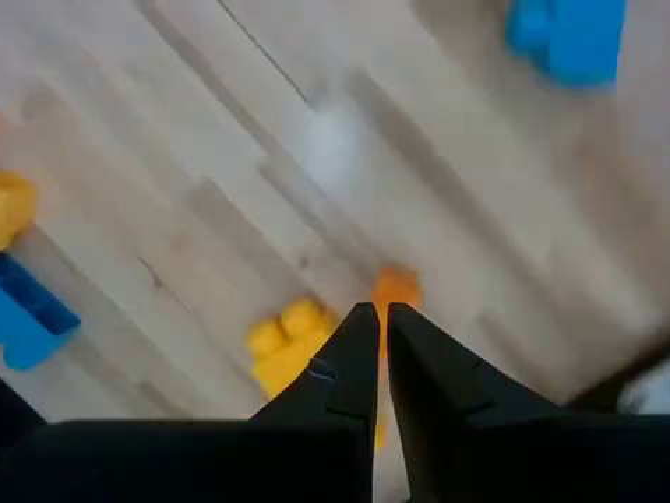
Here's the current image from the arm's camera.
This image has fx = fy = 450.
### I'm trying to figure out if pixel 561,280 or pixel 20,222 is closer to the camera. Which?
pixel 561,280

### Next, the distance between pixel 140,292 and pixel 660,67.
38.2 centimetres

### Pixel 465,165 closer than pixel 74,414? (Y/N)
Y

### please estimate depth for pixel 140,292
35.6 centimetres

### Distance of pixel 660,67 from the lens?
25.9 centimetres

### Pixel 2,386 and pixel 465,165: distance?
43.4 centimetres

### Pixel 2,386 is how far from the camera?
40.8 centimetres

